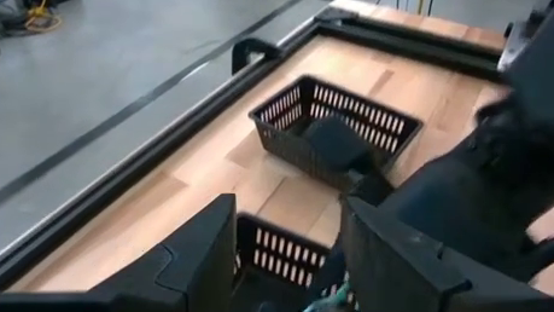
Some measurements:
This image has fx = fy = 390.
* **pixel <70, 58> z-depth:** 236.0 centimetres
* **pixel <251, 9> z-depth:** 290.8 centimetres
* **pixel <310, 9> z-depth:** 292.0 centimetres
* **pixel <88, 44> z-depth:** 251.0 centimetres
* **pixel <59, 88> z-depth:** 211.7 centimetres
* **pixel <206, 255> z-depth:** 7.2 centimetres
